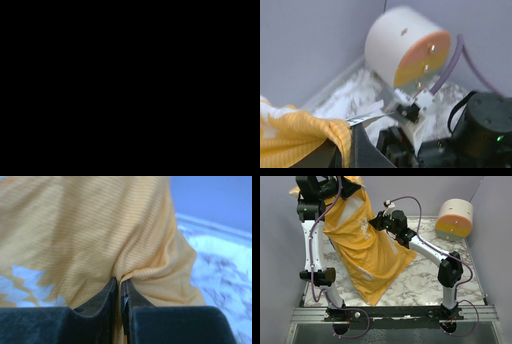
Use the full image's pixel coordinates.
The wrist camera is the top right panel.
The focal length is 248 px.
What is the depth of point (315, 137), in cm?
12.5
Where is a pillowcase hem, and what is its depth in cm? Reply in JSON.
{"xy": [341, 142], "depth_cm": 10.5}
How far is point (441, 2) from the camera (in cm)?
83.0
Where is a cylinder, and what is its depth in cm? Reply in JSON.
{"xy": [408, 45], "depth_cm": 69.5}
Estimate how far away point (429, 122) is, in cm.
81.6
